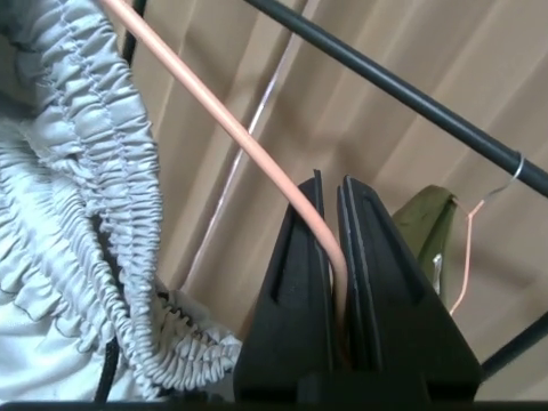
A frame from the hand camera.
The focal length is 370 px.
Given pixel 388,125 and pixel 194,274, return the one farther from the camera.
Pixel 194,274.

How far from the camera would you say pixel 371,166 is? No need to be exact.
About 741 millimeters.

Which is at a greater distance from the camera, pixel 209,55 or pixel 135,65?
Pixel 135,65.

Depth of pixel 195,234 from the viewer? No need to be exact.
About 1054 millimeters.

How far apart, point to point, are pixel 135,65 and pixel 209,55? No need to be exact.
About 249 millimeters.

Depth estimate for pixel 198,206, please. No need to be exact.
About 984 millimeters.

